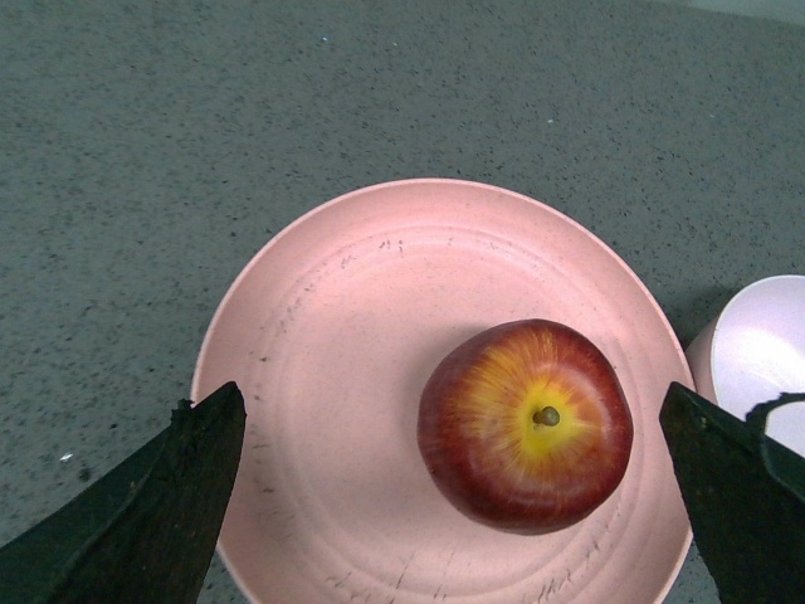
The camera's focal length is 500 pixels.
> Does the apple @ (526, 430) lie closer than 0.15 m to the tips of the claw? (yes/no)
Yes
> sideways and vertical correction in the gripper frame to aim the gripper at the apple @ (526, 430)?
Right by 0.032 m, then down by 0.052 m
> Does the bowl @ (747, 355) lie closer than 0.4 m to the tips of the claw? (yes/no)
Yes
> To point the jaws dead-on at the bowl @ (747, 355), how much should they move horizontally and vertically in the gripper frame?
Right by 0.182 m, then down by 0.092 m
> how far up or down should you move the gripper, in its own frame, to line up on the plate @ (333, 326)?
Down by 0.062 m
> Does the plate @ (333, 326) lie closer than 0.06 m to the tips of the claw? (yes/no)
No
